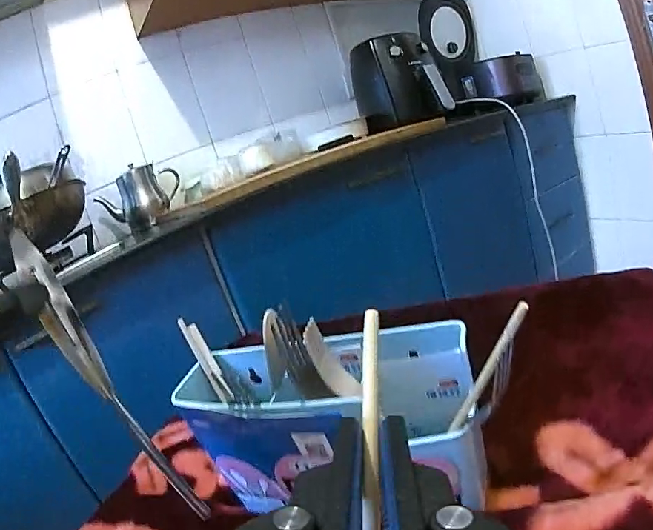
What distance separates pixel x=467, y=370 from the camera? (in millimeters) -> 256 mm
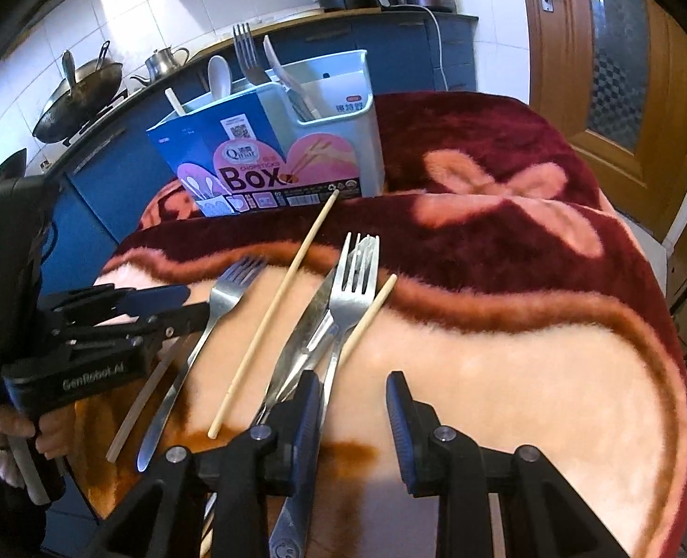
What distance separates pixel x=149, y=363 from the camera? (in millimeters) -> 113 mm
